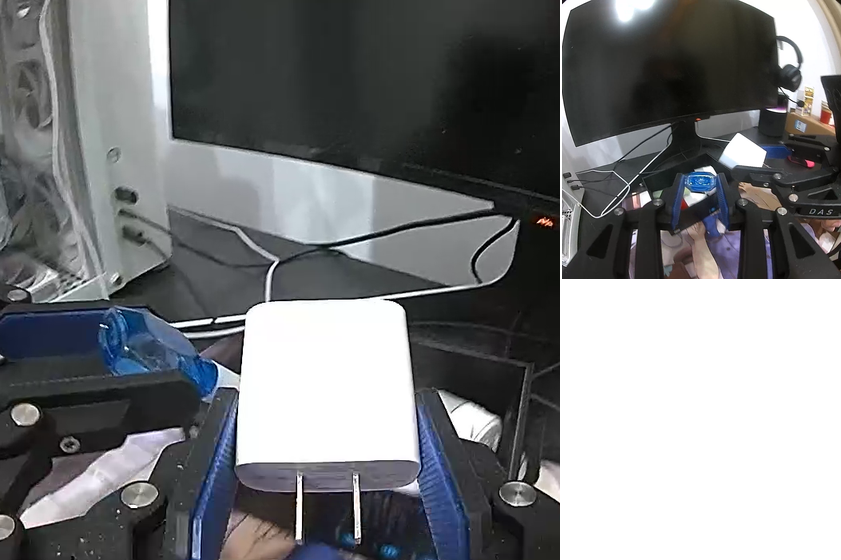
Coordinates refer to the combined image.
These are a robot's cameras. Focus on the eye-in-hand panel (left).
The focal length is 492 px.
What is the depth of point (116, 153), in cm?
44.4
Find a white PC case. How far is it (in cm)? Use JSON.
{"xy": [17, 89], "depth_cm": 41.3}
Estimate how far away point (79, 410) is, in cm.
10.6
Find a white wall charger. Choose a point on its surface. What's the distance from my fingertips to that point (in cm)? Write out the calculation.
Where the fingertips would meet: pixel (331, 417), depth ≈ 12.9 cm
White wall charger: pixel (328, 392), depth ≈ 10.7 cm
Forward = object depth - fingertip depth = 10.7 - 12.9 = -2.2 cm
Right of the fingertips ≈ -0.1 cm
Down from the fingertips ≈ -1.2 cm
Distance = √(forward² + right² + down²) = √((-2.2)² + (-0.1)² + (-1.2)²) = 2.5 cm
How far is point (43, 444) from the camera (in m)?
0.09
